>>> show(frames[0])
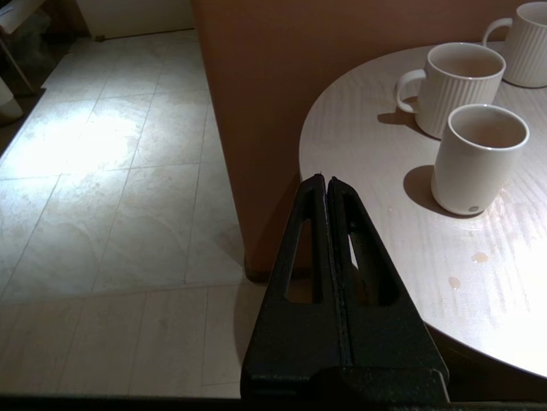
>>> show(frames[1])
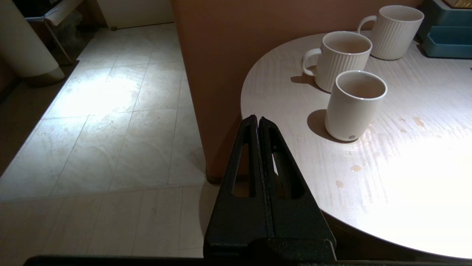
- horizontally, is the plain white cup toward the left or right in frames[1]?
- right
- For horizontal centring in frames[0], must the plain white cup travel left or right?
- left
